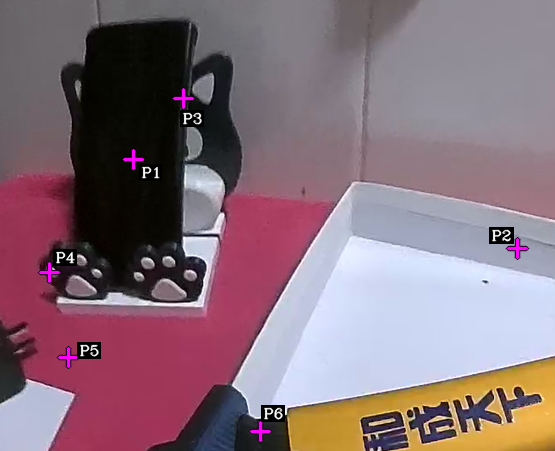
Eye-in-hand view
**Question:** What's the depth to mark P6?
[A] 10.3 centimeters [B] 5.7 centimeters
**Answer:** [A] 10.3 centimeters

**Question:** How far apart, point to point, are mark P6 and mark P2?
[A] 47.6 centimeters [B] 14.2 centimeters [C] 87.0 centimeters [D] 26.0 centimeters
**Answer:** [D] 26.0 centimeters

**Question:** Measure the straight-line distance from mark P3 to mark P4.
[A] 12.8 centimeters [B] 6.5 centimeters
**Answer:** [A] 12.8 centimeters

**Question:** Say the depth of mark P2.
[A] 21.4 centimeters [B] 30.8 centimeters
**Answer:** [B] 30.8 centimeters

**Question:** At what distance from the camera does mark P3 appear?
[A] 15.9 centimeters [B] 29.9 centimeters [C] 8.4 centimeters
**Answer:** [B] 29.9 centimeters

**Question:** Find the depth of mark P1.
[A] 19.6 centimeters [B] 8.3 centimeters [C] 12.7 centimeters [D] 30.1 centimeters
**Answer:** [D] 30.1 centimeters

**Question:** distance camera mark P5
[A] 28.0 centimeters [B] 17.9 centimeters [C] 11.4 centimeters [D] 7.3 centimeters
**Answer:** [A] 28.0 centimeters

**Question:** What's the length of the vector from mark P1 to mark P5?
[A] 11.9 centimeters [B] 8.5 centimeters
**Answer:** [A] 11.9 centimeters

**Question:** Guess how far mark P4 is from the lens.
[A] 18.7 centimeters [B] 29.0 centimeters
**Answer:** [B] 29.0 centimeters

